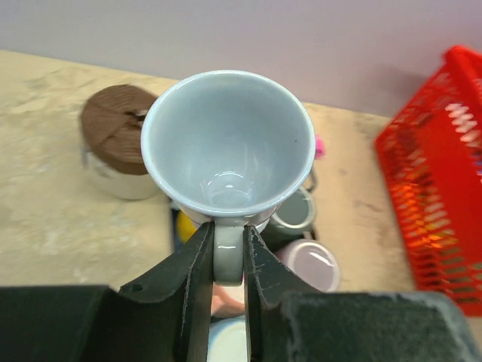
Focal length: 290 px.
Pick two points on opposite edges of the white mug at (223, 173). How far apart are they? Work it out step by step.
Physical span ~ 8.0 cm
Edges: (176, 203), (310, 120)
Apparent span = sqrt((310 - 176)**2 + (203 - 120)**2) = 158 px
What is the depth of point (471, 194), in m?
0.445
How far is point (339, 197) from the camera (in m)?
0.565
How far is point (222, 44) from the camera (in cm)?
50.6
